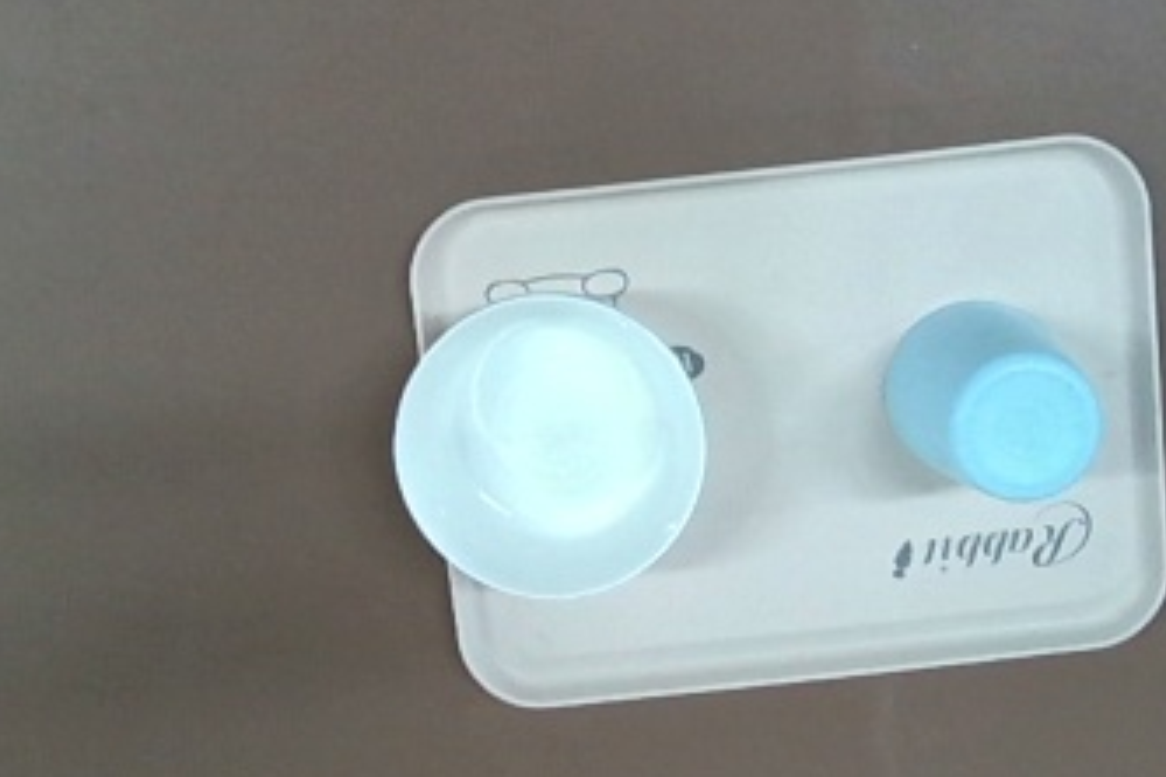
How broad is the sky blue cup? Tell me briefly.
6.2 cm, roughly.
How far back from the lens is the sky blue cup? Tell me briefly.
Approximately 48.7 cm.
